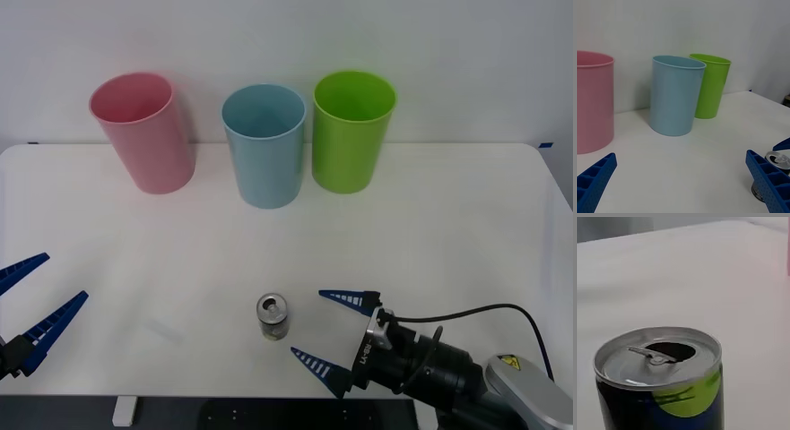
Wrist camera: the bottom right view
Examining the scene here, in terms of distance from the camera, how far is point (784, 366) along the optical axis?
35.5 centimetres

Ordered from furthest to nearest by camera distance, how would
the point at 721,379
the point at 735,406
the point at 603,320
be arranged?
the point at 603,320
the point at 735,406
the point at 721,379

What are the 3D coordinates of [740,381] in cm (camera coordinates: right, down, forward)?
(4.7, 4.8, 33.8)

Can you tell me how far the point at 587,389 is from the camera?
0.342 metres

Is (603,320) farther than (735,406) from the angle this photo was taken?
Yes

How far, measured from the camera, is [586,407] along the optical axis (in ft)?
1.044

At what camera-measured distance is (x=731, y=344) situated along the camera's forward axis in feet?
1.318

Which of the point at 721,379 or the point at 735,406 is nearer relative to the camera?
the point at 721,379

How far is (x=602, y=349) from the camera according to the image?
0.176 metres

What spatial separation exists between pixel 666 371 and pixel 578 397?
0.644 feet

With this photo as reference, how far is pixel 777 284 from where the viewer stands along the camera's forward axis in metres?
0.557

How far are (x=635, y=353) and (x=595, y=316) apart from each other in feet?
1.089

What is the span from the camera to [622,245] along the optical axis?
82.2cm

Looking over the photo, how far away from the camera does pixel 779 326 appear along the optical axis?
1.423 feet

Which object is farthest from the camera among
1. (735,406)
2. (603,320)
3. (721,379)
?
(603,320)

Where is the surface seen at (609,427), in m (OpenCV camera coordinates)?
(-0.030, 0.042, 0.164)

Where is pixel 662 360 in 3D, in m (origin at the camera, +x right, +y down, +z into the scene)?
(-0.008, 0.015, 0.167)

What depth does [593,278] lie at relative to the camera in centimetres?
63.4

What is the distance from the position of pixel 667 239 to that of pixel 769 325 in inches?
18.15

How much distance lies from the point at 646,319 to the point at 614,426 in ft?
1.046

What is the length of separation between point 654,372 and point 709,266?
0.507 m

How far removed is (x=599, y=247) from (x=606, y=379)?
69.2 cm
